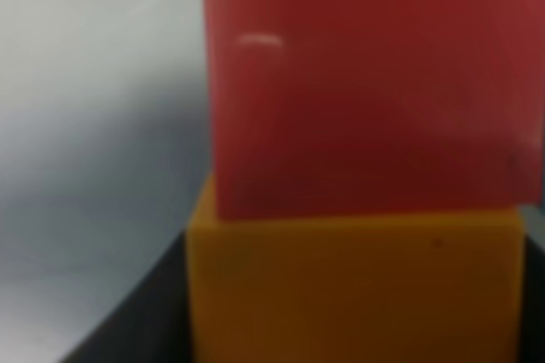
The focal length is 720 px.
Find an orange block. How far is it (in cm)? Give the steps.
Position in the image: (357, 281)
Opposite edges: (187, 269), (522, 269)
Apparent size = 522 - 187 = 335 px
Actual size ≈ 4.3 cm
Distance = focal length · actual size / apparent size = 720 · 4.3 / 335 = 9.2 cm
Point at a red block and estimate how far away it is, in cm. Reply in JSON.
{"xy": [373, 33], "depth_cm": 8.7}
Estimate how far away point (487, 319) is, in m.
0.094
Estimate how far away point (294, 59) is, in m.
0.088
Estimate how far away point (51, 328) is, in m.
0.133
